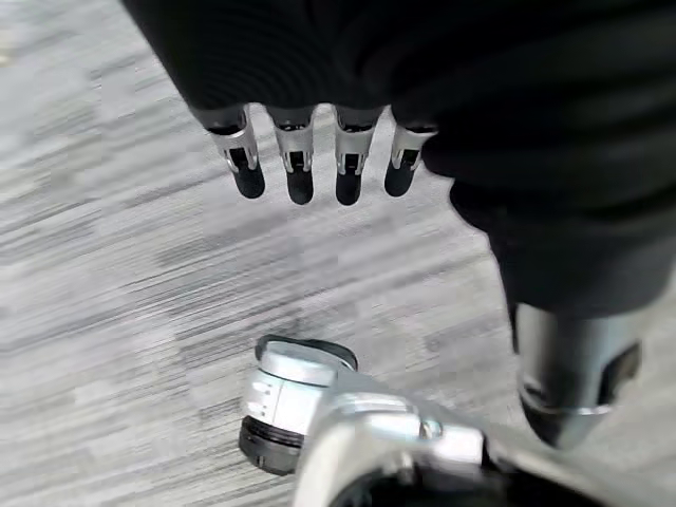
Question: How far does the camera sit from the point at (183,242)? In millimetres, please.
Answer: ~626 millimetres.

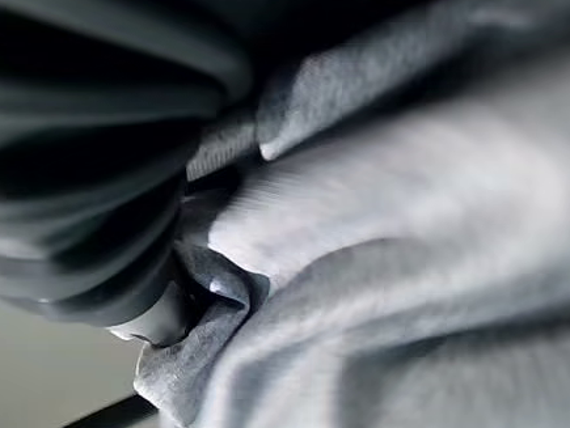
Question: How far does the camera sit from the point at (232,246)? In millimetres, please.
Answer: ~82 millimetres.

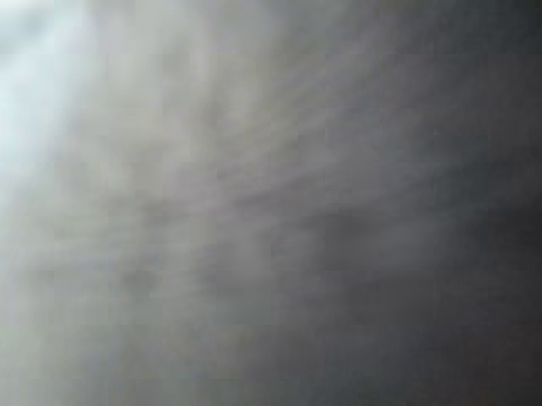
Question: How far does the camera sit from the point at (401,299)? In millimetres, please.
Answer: ~79 millimetres.

